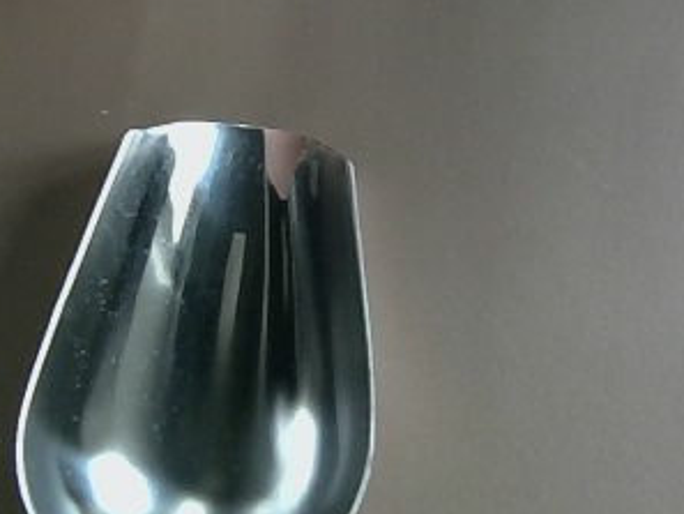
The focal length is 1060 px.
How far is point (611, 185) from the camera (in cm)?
34.2
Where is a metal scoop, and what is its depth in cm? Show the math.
Location: (196, 420)
Edges: (19, 466), (367, 466)
Size in pixels = 367 - 19 = 348 px
Physical size: about 9.6 cm
Depth = focal length * physical size / size in pixels = 1060 * 9.6 / 348 = 29.2 cm
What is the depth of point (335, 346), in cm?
31.4
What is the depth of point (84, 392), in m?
0.305
